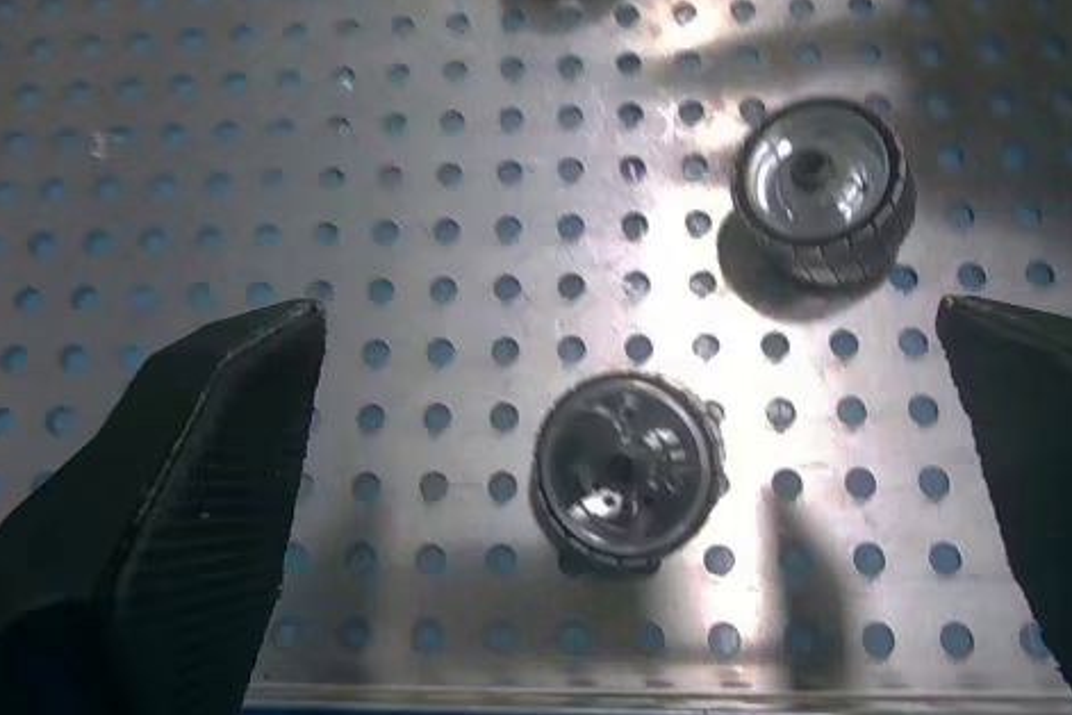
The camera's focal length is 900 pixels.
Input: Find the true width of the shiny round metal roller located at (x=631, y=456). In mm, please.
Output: About 37 millimeters.
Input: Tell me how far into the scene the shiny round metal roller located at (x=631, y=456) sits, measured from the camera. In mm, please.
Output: About 174 millimeters.
